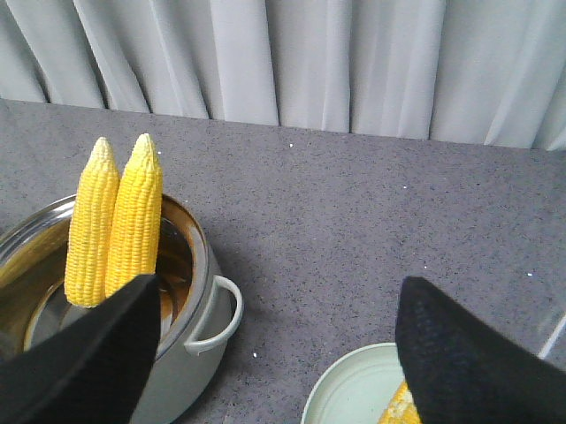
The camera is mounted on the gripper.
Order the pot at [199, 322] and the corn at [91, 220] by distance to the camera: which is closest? Measured from the camera, the closer of the pot at [199, 322] and the corn at [91, 220] is the pot.
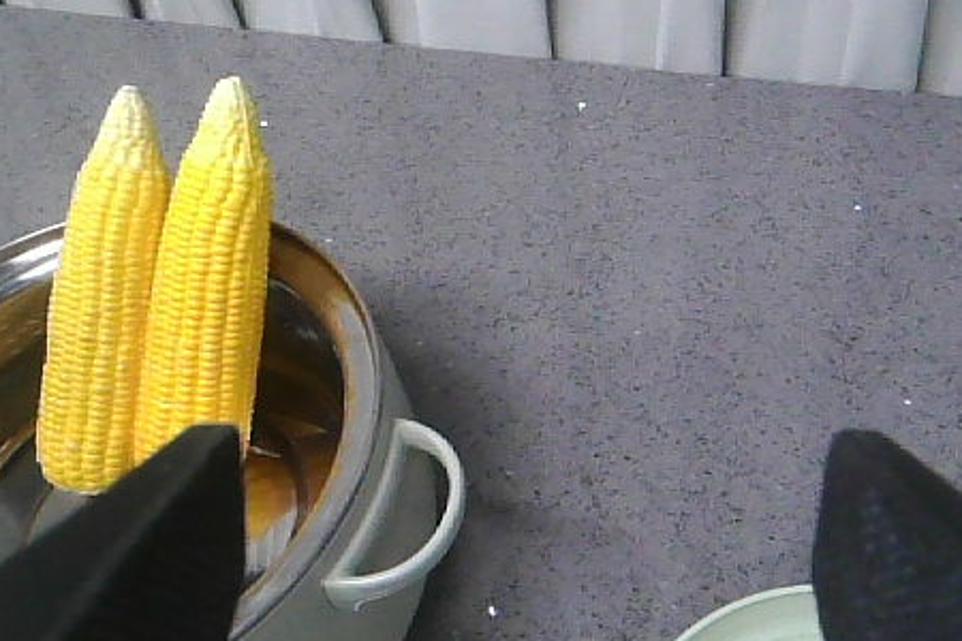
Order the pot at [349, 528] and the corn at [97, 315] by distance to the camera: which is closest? Measured from the camera, the closer of the pot at [349, 528] and the corn at [97, 315] is the pot.
